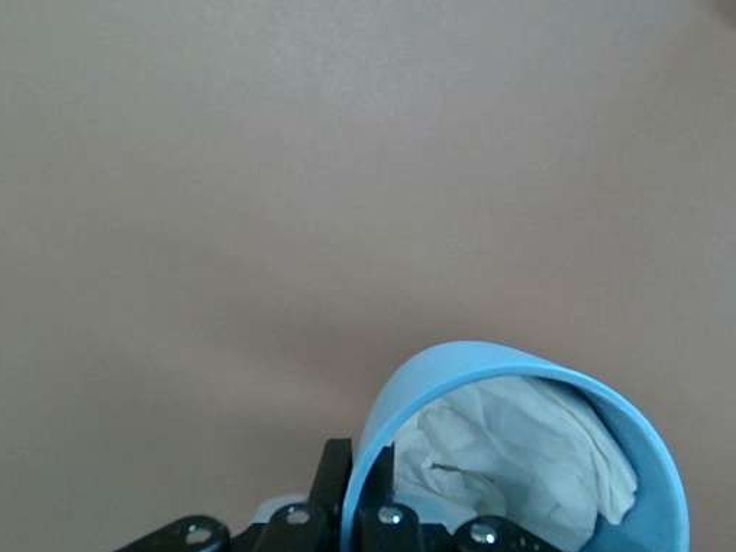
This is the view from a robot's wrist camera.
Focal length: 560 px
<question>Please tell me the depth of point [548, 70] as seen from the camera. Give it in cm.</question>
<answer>30.3 cm</answer>
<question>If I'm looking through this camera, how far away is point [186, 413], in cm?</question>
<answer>34.3 cm</answer>
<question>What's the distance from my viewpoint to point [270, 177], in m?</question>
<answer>0.318 m</answer>
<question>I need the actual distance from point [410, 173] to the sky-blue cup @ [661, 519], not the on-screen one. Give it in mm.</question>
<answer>221 mm</answer>
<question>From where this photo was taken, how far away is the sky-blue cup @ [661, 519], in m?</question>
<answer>0.133 m</answer>
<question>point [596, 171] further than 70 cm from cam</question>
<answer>Nope</answer>
